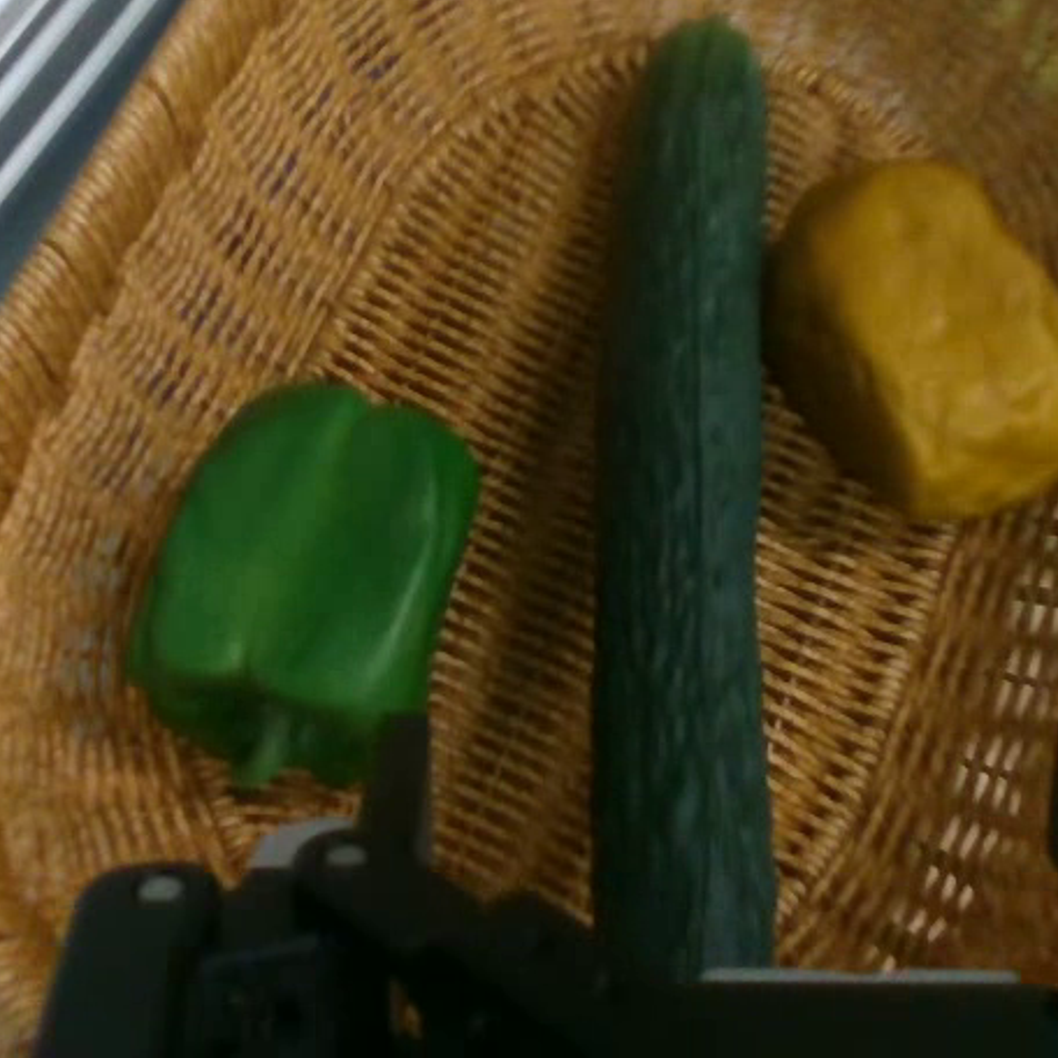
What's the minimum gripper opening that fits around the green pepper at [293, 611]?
Approximately 5.8 cm.

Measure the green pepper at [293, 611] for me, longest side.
About 8.9 cm.

